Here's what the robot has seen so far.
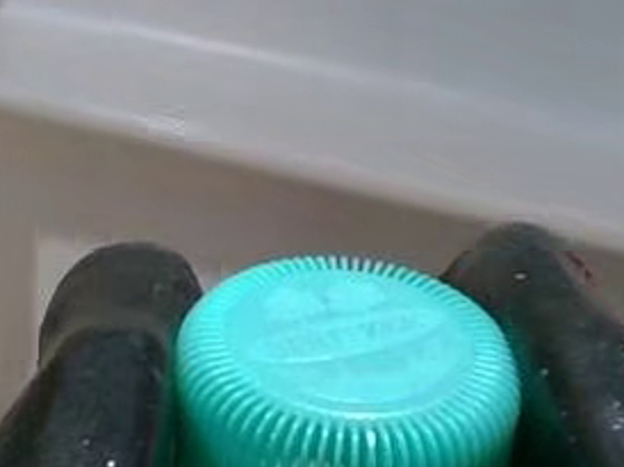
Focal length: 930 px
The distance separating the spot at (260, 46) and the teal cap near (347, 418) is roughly 11 inches.
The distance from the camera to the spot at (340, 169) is 11 inches.
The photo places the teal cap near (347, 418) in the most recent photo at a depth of 3 inches.
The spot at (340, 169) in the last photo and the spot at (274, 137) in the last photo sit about 1 inch from each other.
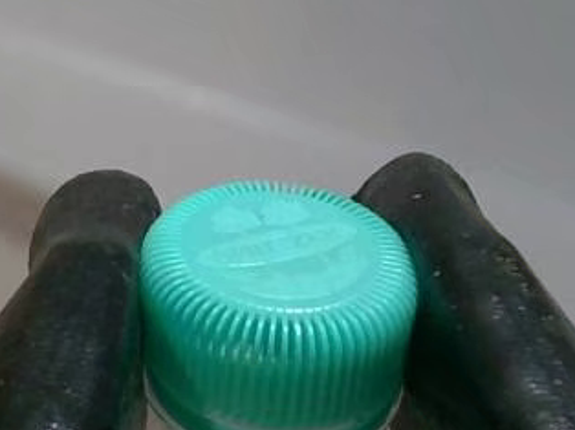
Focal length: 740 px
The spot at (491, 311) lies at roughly 3 inches from the camera.
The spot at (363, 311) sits 3 inches from the camera.
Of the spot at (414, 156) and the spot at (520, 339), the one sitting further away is the spot at (414, 156).
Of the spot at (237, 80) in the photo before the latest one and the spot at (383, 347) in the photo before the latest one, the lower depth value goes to the spot at (383, 347) in the photo before the latest one.
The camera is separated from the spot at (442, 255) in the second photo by 3 inches.
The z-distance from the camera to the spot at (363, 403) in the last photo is 3 inches.
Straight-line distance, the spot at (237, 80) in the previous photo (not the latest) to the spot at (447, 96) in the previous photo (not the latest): 3 inches.
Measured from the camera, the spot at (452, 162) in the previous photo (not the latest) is 11 inches away.
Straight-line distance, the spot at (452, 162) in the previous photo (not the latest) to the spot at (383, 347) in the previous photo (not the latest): 8 inches.
